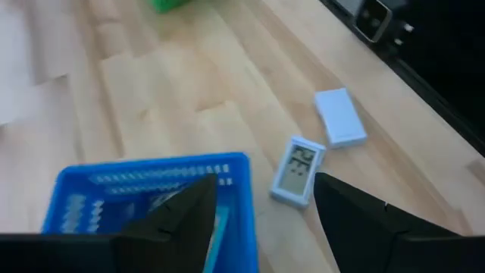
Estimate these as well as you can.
To bring the white box seen at <339, 117> to the horizontal middle of the image, push it to the left.
The vertical direction in the picture that takes the small digital display to the white box seen at <339, 117> is up.
